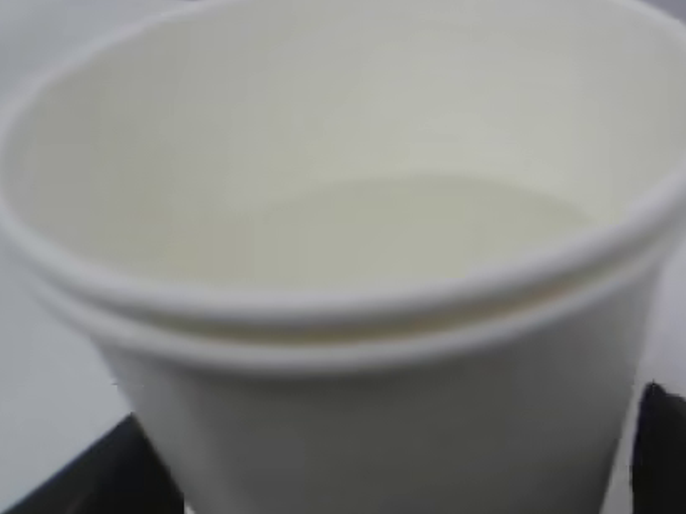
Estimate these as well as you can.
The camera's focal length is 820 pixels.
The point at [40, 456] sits 16.8 centimetres from the camera.
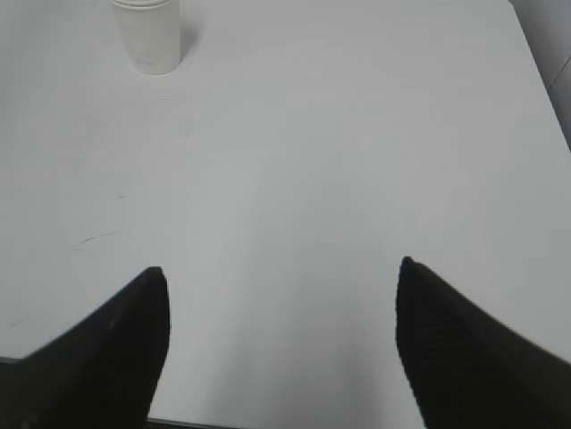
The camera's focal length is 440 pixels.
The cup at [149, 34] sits 42.1 centimetres from the camera.
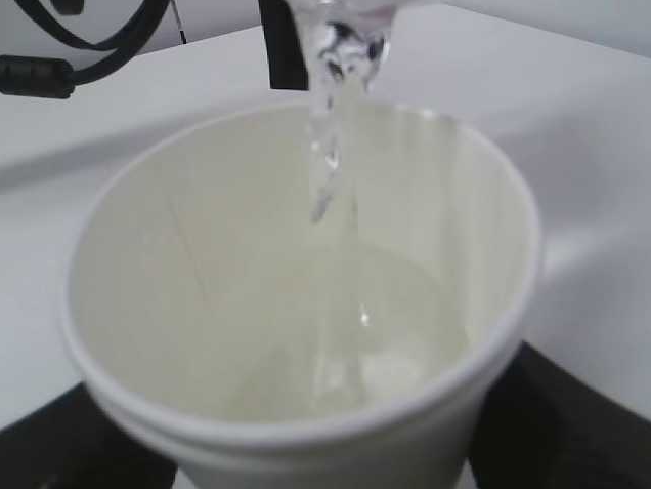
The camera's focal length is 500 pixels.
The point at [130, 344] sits 8.7 centimetres from the camera.
